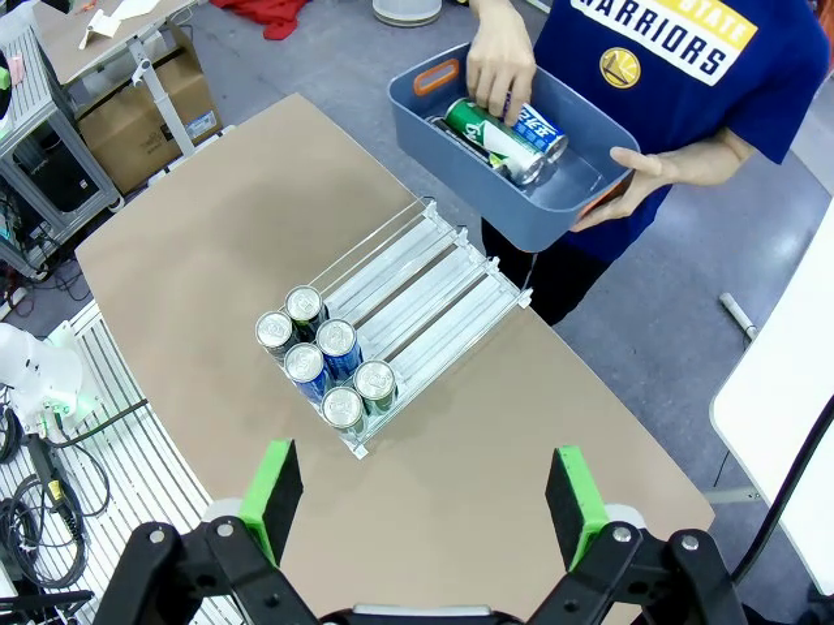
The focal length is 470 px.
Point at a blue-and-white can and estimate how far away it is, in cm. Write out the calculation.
Position in the image: (336, 341)
Endpoints: (324, 355), (357, 341)
Apparent span = sqrt((357 - 324)^2 + (355 - 341)^2) = 36 px
Actual span ≈ 4.7 cm
Distance = focal length * actual span / apparent span = 470 * 4.7 / 36 = 61.4 cm
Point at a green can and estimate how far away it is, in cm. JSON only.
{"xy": [467, 117], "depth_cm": 56.0}
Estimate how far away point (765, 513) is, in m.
1.48
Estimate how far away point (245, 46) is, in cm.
217.7
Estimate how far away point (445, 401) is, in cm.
71.5
